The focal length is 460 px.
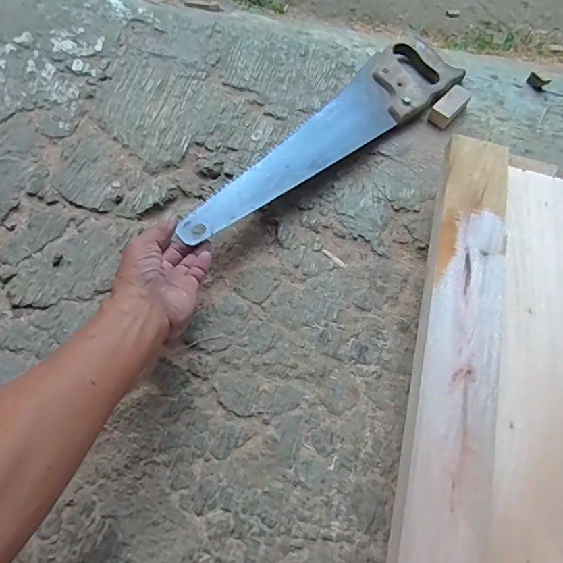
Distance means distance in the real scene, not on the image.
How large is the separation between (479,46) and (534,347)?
2.255 feet

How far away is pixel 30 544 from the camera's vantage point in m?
0.439

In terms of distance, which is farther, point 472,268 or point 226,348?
point 226,348

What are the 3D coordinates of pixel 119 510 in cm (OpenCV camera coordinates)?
(-16.0, 22.7, 45.5)

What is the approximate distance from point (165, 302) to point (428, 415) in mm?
258

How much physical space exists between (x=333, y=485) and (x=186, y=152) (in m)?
0.462

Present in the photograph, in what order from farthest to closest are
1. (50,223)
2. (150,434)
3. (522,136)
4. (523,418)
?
(522,136), (50,223), (150,434), (523,418)

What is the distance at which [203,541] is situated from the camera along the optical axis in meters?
0.446

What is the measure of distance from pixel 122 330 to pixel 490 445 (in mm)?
331

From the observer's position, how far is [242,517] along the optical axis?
45.5 centimetres

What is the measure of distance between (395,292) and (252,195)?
0.705 feet

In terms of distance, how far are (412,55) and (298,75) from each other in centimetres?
18.0

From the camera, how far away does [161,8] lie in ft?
2.528

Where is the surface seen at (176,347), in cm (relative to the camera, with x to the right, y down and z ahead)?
(-12.1, 7.7, 53.0)

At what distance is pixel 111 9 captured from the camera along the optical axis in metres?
0.755

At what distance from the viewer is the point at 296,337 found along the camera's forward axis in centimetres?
54.1

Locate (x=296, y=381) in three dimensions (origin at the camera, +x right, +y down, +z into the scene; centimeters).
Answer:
(1.7, 11.2, 51.8)

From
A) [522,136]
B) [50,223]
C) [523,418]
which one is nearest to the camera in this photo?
[523,418]

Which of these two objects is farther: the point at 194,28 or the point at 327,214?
the point at 194,28

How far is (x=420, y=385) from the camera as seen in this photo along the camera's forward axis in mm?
422

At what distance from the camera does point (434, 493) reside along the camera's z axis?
0.382 metres

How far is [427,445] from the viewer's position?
0.397 meters

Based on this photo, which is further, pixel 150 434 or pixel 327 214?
pixel 327 214
